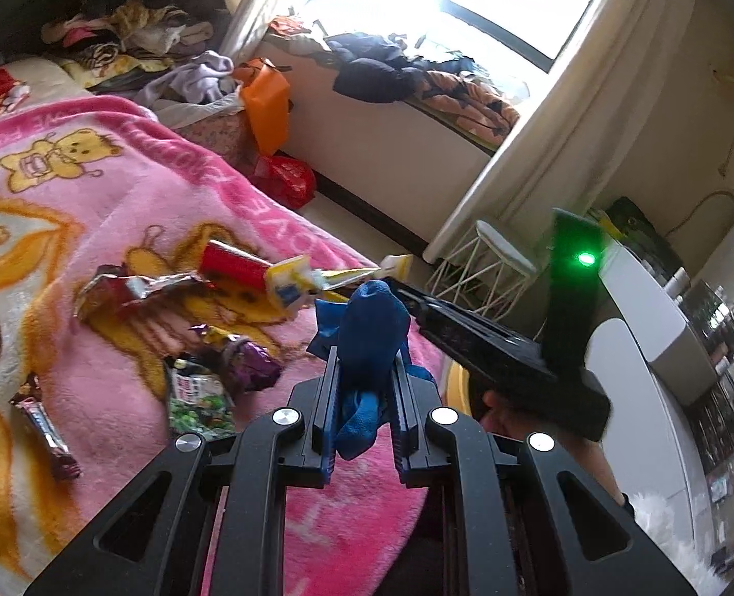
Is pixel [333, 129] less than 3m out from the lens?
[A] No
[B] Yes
B
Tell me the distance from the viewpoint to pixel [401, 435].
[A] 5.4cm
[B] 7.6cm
B
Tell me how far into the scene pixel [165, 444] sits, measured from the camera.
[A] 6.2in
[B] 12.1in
A
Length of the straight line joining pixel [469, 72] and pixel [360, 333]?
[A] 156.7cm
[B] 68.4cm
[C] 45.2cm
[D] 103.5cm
A
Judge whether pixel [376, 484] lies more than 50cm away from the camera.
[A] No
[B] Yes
A
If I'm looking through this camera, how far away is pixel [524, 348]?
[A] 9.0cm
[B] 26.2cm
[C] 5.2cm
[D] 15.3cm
D
